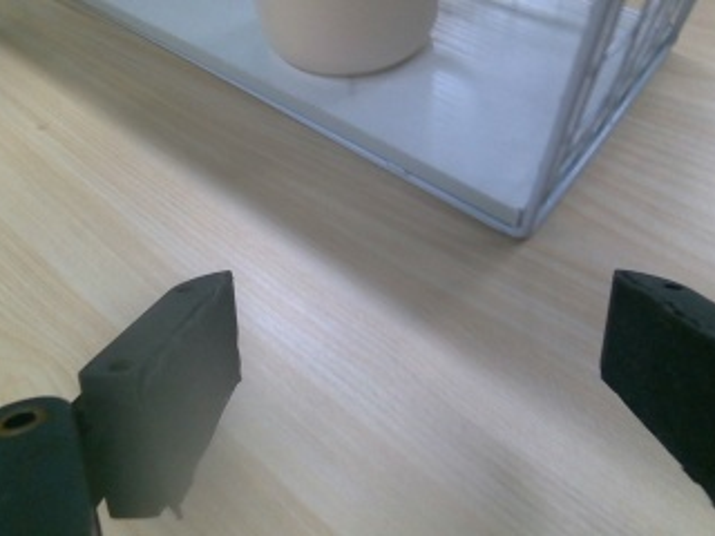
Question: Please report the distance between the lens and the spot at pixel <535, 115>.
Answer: The spot at pixel <535, 115> sits about 201 millimetres away.

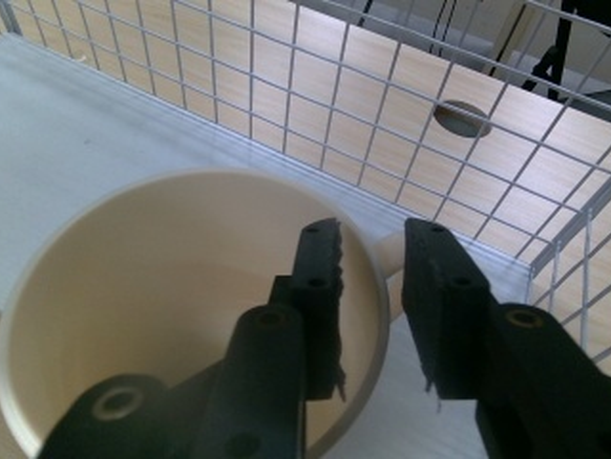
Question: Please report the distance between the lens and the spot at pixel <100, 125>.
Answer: The spot at pixel <100, 125> sits about 265 millimetres away.

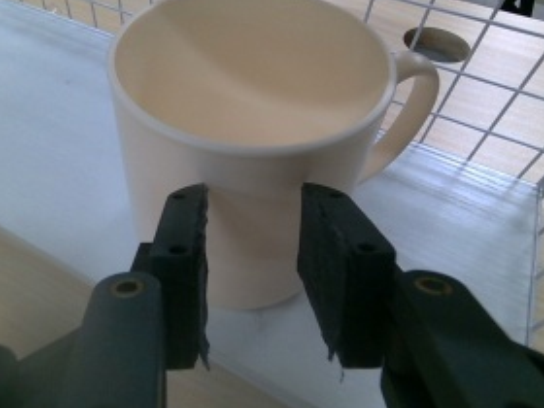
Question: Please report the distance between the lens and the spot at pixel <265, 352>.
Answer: The spot at pixel <265, 352> sits about 161 millimetres away.

